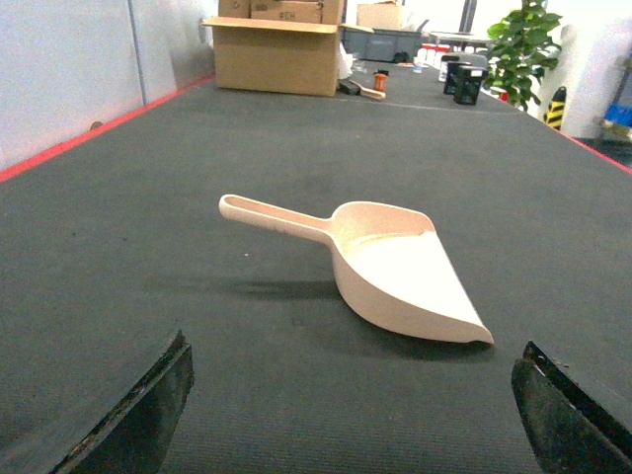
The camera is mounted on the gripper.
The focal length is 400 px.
Tell me the distance from the viewpoint to the point at x=604, y=158. Use a full sentence.
The distance from the camera to the point at x=604, y=158 comes out to 41.5 inches.
From this vantage point, how far off is the point at x=129, y=420? Use a full sentence.
The camera depth at the point at x=129, y=420 is 2.9 inches.
the point at x=481, y=332 or the point at x=403, y=204 nearer to camera
Use a full sentence.
Comparing the point at x=481, y=332 with the point at x=403, y=204, the nearer to the camera is the point at x=481, y=332.
